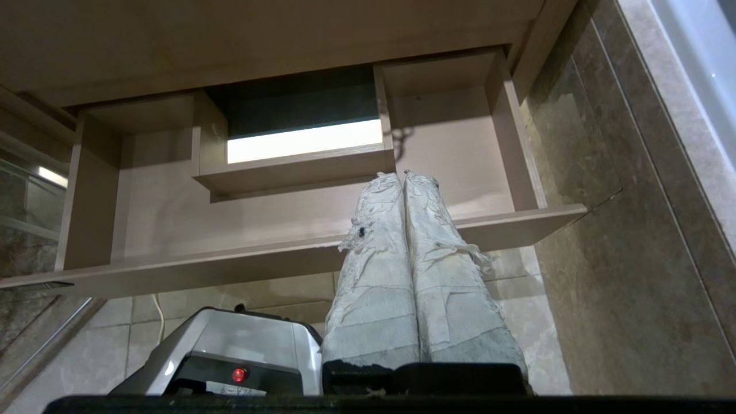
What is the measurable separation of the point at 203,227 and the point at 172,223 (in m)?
0.076

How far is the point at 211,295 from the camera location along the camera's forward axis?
1.040 metres

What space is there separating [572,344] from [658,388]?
265 mm

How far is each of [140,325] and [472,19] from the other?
44.02 inches

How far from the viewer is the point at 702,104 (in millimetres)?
495

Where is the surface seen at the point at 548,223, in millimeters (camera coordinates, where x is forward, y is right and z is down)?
(624, 303, 26)

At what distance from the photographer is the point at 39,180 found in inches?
32.54

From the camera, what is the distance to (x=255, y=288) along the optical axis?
3.403 ft

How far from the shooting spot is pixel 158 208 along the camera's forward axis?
857 millimetres

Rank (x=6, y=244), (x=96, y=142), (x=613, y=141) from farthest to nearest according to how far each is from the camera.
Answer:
(x=6, y=244), (x=96, y=142), (x=613, y=141)

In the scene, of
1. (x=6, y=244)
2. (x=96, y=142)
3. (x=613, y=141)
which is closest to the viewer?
(x=613, y=141)

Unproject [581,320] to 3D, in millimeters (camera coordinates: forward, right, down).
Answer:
(797, 459, 242)

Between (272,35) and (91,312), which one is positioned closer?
(272,35)

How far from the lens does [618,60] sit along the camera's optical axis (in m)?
0.580

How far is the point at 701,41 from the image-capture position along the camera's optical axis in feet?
1.669

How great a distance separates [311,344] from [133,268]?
358 mm

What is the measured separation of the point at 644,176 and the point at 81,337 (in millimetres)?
1365

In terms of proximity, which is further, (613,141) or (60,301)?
(60,301)

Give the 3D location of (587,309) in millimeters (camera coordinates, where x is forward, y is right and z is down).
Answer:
(764, 454, 210)

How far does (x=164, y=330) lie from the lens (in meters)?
1.012

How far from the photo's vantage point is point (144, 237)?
2.747 feet

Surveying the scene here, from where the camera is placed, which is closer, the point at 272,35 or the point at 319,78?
the point at 272,35

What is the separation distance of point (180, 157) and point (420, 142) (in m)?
0.579
